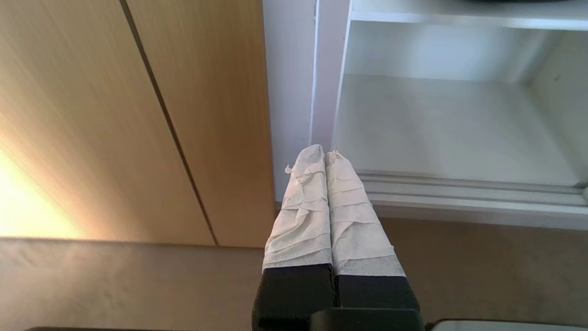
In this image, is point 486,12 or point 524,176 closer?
point 486,12

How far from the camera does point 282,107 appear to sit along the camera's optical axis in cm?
63.2

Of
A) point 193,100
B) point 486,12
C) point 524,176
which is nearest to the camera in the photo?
point 193,100

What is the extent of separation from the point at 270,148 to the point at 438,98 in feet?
2.827

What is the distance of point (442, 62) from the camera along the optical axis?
47.21 inches

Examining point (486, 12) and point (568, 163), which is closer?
point (486, 12)

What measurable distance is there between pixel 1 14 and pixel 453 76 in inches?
50.94

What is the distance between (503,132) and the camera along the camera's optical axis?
1.060m

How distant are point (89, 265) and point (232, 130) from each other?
24.79 inches

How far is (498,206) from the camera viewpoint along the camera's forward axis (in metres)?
0.872

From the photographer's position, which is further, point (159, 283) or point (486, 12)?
point (159, 283)

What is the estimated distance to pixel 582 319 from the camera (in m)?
0.756

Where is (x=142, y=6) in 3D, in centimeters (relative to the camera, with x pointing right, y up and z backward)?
(-17.5, 18.4, -36.9)

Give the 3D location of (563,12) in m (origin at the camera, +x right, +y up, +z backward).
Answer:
(0.499, 0.284, -0.601)

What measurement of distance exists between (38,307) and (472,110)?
55.54 inches

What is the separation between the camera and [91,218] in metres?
0.757

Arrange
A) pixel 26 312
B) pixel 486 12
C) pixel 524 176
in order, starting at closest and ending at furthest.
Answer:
pixel 486 12, pixel 26 312, pixel 524 176

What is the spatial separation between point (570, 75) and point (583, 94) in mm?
92

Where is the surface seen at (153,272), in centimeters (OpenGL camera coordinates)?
(-36.5, -27.9, -81.8)

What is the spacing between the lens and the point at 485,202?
87.9cm

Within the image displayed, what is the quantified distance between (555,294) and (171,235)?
3.199 ft

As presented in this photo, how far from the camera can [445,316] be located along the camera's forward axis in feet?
2.476

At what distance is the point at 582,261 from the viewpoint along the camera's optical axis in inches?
33.47
